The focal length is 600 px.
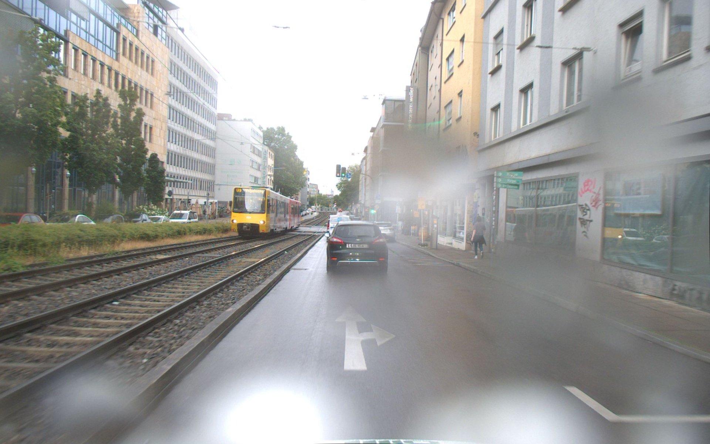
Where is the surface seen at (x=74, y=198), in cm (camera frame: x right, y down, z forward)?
(-2171, -147, 4534)

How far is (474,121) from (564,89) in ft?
40.6

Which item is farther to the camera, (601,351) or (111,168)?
(111,168)

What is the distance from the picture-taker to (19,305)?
9980 millimetres

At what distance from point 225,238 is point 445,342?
3484 centimetres

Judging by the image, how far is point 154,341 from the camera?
7.57 m

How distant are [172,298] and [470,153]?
21.2 meters

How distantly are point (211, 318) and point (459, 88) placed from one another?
27800mm

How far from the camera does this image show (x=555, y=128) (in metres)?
18.3

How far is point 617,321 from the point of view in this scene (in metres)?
9.11

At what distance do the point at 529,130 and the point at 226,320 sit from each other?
15076mm

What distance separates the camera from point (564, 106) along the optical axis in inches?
713

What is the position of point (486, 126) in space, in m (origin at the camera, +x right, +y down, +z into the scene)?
(5.77, -4.03, 27.45)

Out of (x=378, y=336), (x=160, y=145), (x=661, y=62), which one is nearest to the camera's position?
(x=378, y=336)

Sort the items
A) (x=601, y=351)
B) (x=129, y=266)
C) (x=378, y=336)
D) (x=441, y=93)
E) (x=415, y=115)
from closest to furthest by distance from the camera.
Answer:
(x=601, y=351), (x=378, y=336), (x=129, y=266), (x=441, y=93), (x=415, y=115)

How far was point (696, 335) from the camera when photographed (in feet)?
26.2

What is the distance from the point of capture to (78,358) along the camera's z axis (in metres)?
6.75

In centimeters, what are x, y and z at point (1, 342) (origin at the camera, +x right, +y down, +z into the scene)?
(-428, 140, 711)

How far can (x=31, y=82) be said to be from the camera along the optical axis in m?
30.5

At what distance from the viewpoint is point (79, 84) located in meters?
45.2

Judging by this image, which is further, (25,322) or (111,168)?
(111,168)

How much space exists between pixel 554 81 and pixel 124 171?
37.3 metres

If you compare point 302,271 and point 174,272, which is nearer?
point 174,272
